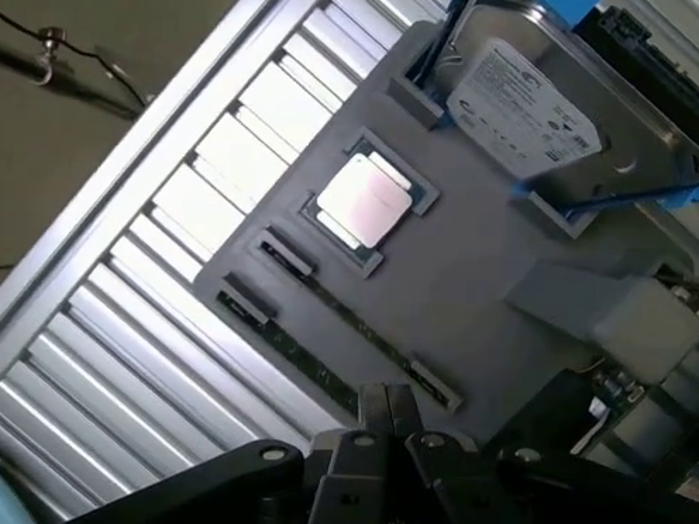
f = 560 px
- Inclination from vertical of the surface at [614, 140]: 2°
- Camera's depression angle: 87°
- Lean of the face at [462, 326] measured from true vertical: 90°
